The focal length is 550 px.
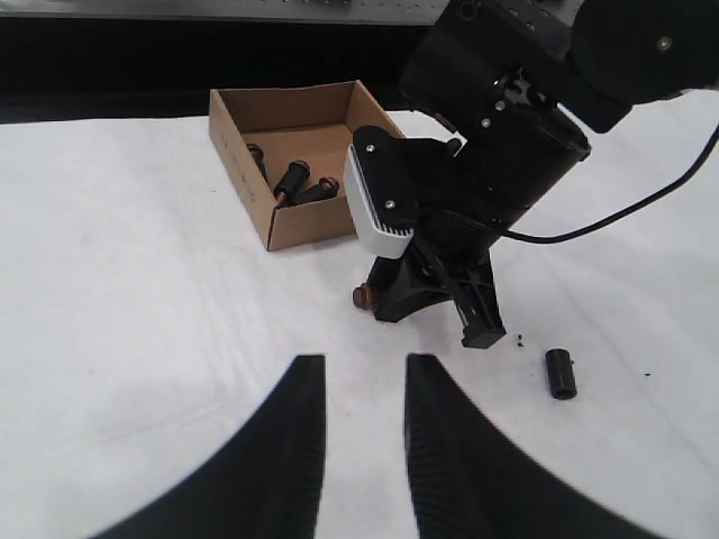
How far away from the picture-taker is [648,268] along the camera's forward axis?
527mm

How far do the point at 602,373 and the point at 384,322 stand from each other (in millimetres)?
174

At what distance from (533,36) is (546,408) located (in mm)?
263

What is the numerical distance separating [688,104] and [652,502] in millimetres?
624

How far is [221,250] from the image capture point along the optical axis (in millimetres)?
422

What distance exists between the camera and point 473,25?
255 mm

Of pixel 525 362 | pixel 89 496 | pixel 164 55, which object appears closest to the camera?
pixel 89 496

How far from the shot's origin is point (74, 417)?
12.51 inches

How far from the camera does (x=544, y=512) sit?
2.51 inches

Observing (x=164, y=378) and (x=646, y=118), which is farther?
(x=646, y=118)

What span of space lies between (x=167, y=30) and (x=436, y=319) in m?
0.37

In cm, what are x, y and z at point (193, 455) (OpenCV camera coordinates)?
(-9.5, 12.0, 32.0)

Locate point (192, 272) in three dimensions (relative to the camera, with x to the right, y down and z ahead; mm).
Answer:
(-121, 19, 402)

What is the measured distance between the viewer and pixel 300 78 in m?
0.63

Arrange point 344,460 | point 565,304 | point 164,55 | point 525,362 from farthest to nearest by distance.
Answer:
point 164,55, point 565,304, point 525,362, point 344,460

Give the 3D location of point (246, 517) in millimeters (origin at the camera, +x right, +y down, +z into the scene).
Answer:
(-13, 31, 63)

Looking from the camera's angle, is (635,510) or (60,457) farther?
(635,510)

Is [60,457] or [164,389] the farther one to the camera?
[164,389]

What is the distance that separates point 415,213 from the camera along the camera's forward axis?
271mm

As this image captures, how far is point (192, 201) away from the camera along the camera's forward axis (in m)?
0.45

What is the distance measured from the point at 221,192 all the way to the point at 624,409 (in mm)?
355

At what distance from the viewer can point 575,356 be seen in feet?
1.43

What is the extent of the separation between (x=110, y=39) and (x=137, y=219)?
7.95 inches
